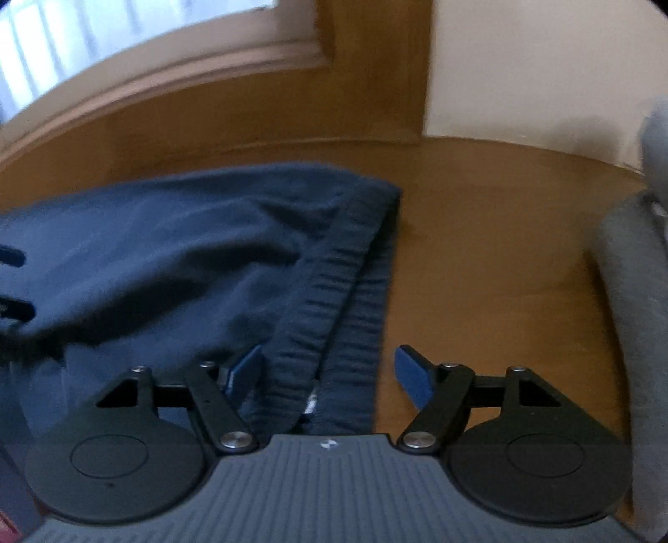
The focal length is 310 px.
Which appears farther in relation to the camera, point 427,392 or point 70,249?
point 70,249

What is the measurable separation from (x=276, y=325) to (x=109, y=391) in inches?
3.90

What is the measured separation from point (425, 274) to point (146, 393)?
0.573 ft

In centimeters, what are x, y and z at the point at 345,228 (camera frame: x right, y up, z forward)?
(1.0, 3.3, 20.0)

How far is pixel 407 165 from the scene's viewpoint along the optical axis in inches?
10.64

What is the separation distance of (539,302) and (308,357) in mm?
162

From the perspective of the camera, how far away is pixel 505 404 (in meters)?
0.07

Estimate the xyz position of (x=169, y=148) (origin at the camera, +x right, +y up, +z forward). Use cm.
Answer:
(-17.9, 14.5, 29.0)

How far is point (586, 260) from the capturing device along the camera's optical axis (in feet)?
0.65

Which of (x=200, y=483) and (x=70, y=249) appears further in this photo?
(x=70, y=249)

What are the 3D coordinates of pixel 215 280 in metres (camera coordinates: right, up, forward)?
(-0.069, -0.001, 0.178)

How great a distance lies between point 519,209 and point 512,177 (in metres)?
0.05

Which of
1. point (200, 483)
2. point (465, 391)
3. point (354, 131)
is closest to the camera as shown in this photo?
point (200, 483)

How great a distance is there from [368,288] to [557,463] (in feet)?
0.47

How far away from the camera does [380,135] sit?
0.29 meters

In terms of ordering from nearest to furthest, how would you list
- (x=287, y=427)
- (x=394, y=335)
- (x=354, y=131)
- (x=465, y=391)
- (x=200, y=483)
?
(x=200, y=483) → (x=465, y=391) → (x=287, y=427) → (x=394, y=335) → (x=354, y=131)

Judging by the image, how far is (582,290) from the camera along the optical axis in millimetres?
183

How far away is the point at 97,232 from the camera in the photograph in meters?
0.23

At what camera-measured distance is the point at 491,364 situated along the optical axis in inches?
6.29

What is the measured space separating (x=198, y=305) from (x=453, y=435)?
6.08 inches

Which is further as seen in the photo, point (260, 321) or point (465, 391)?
point (260, 321)

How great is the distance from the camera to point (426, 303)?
186mm

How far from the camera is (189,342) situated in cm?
15.7
